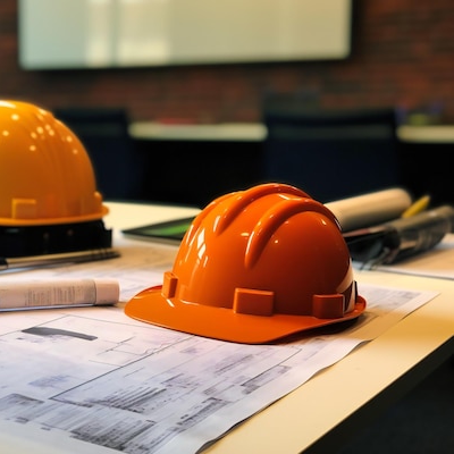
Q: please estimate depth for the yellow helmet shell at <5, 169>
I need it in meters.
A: approximately 1.867 m
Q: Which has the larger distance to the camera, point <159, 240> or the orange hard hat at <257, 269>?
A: point <159, 240>
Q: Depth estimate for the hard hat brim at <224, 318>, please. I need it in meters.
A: approximately 1.476 m
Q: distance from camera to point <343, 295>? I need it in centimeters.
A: approximately 149.5 cm
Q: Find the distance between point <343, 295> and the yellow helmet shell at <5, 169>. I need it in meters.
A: approximately 0.574 m
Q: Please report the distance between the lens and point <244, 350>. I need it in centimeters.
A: approximately 140.0 cm
